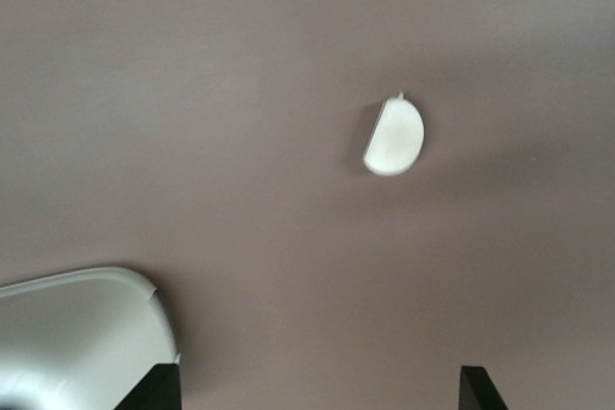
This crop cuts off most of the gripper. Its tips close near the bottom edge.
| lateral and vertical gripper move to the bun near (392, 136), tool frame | Right by 1.8 in / up by 4.2 in |
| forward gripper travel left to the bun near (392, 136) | 9.1 in |
